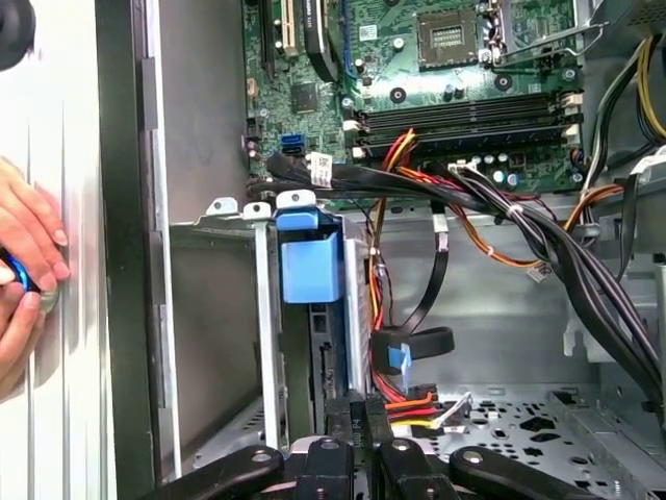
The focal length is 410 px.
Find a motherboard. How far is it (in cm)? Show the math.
Pixel: (346, 73)
Endpoints: (247, 96), (581, 96)
Apparent span = 581 - 247 = 334 px
True span ≈ 23.9 cm
Depth = focal length * true span / apparent span = 410 * 23.9 / 334 = 29.3 cm
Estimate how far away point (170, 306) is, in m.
0.178
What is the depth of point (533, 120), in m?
0.286
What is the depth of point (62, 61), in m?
0.387
